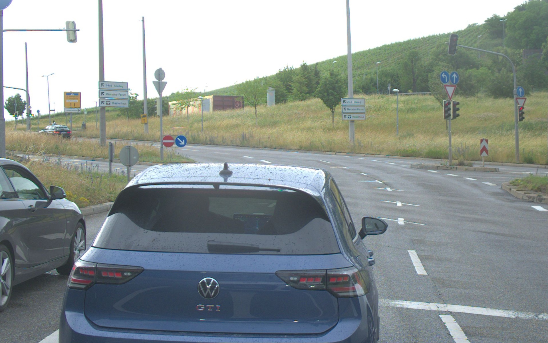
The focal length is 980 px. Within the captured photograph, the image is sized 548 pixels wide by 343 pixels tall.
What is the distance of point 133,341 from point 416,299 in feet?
20.6

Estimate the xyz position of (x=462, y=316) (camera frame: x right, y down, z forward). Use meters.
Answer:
(1.85, 1.43, 9.54)

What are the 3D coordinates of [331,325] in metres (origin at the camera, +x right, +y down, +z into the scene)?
(0.29, 0.77, 4.81)

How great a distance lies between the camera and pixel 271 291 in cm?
476

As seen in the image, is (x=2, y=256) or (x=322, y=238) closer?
(x=322, y=238)

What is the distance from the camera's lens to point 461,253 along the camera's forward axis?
49.9 feet

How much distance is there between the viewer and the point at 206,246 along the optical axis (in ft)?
16.1

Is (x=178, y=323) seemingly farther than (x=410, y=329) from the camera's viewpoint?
No

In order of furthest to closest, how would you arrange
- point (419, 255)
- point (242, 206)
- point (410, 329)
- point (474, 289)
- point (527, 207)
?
1. point (527, 207)
2. point (419, 255)
3. point (474, 289)
4. point (410, 329)
5. point (242, 206)

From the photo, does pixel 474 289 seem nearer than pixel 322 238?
No

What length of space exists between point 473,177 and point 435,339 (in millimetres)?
29001

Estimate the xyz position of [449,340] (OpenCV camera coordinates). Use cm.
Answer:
(151, 145, 832)

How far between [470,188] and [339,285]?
86.8ft

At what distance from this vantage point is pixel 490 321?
9243 millimetres

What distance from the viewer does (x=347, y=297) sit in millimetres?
4843

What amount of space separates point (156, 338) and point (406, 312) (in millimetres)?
5215

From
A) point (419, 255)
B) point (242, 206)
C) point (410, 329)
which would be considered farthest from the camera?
point (419, 255)

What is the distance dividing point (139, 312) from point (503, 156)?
5034 centimetres

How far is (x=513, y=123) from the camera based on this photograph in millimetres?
75479

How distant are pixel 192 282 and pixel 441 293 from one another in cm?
683

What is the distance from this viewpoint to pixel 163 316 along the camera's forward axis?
4.80 metres

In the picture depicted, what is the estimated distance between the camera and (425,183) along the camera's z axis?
110 feet

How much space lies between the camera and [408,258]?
568 inches
